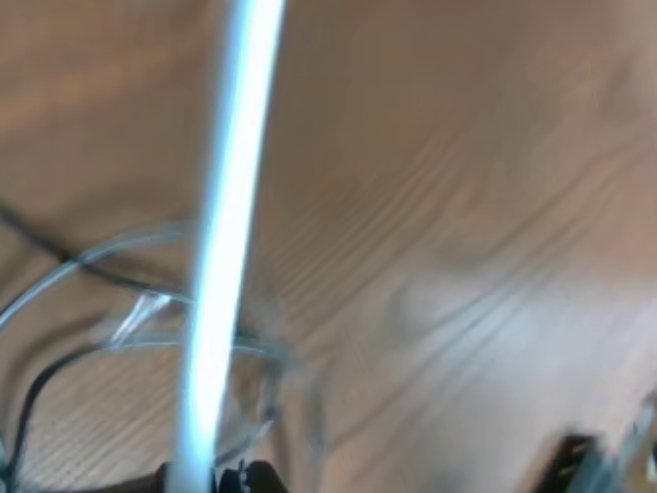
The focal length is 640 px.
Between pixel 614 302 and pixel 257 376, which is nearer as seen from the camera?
pixel 257 376

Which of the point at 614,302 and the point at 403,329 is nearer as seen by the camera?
the point at 403,329

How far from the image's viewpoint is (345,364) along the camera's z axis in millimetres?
377

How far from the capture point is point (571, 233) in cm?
58.5

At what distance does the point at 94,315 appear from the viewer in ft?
0.887

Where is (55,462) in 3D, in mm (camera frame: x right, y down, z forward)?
(-115, 91, 250)

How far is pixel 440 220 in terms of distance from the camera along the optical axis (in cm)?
45.7

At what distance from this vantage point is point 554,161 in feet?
1.897

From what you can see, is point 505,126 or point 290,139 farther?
point 505,126

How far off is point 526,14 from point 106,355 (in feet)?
1.538

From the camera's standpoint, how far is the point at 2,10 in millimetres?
258

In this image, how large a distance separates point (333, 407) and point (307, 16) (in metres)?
0.232

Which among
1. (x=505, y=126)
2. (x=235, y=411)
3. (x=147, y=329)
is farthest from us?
(x=505, y=126)

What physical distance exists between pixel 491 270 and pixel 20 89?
35.3 cm

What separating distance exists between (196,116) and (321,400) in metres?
0.170

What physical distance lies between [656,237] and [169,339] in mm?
577

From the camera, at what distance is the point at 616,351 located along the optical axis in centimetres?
61.7

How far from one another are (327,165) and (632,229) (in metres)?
0.405

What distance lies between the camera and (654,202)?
0.713 m

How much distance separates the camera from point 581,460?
520mm

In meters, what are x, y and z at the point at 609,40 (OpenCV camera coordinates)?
(0.269, -0.201, 0.684)

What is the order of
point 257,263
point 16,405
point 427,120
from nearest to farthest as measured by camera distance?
point 16,405 → point 257,263 → point 427,120

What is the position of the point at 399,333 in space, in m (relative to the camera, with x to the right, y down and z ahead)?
(0.043, 0.055, 0.414)
